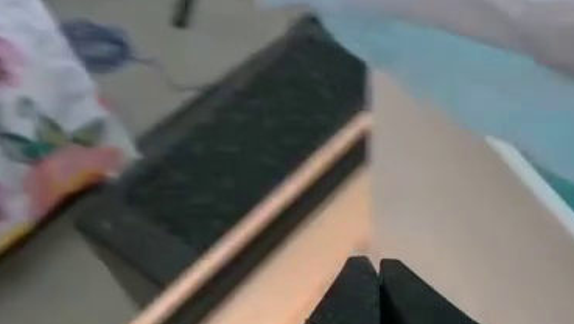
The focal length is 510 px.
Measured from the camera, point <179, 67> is 192 cm away.
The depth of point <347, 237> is 45 cm.
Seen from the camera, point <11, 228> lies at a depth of 123 cm.
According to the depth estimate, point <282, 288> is 43 cm from the camera.
